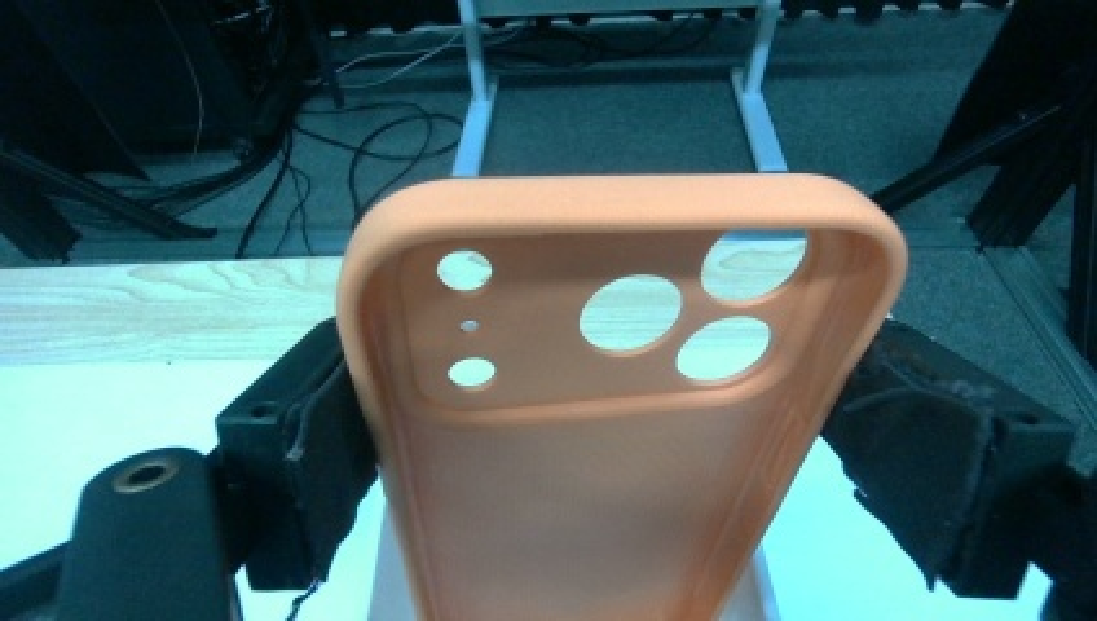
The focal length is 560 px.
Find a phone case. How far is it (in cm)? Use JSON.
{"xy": [609, 428], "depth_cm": 8.8}
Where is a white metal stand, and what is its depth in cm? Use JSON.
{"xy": [759, 122], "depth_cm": 145.6}
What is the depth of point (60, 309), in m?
0.36
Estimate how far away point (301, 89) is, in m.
1.68
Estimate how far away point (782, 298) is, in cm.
8.0
